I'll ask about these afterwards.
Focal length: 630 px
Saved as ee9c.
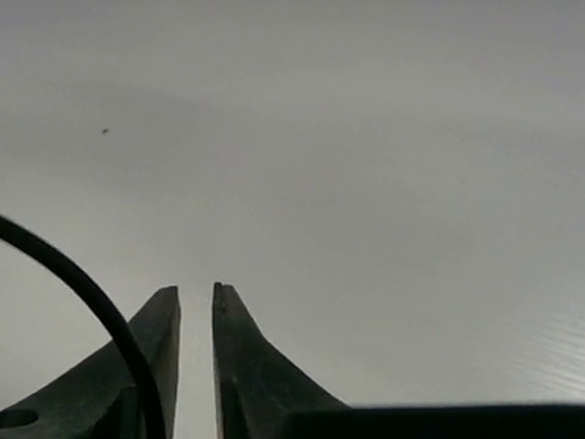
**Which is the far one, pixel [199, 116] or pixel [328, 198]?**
pixel [199, 116]

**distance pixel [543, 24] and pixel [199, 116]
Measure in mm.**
249mm

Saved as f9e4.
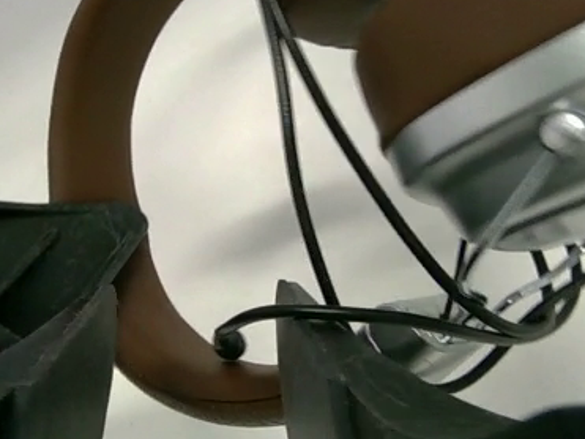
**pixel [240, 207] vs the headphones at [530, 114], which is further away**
pixel [240, 207]

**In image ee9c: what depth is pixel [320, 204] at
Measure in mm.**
416mm

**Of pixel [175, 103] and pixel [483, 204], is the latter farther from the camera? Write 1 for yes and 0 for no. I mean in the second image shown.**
0

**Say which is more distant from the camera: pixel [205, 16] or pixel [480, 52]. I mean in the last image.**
pixel [205, 16]

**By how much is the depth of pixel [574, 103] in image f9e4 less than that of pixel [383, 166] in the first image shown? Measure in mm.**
319mm

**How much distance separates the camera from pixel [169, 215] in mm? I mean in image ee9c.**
453mm

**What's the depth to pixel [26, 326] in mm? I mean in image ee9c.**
448mm

